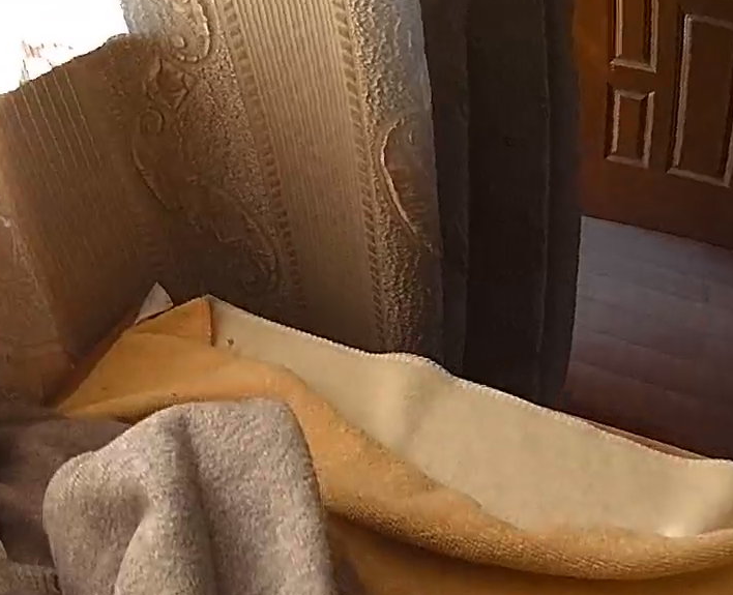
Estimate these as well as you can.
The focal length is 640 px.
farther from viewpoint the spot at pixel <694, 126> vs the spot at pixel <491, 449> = the spot at pixel <694, 126>
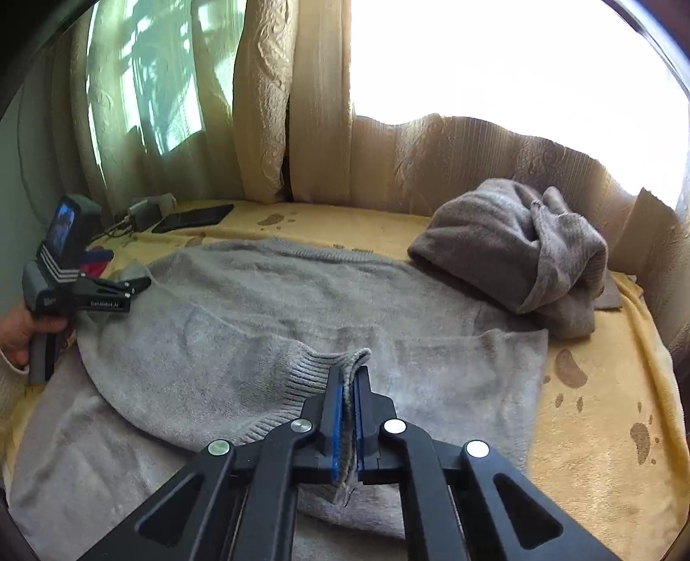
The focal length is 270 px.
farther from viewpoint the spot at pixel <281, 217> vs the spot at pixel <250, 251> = the spot at pixel <281, 217>
